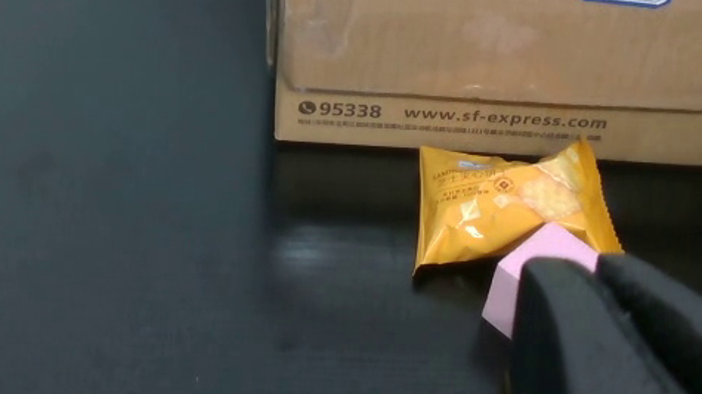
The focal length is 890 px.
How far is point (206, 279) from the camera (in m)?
0.405
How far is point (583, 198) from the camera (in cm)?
41.1
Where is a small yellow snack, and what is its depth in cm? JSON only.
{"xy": [506, 199], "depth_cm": 40.7}
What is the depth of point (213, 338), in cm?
38.2
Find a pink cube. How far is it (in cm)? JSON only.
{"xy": [554, 242], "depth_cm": 38.1}
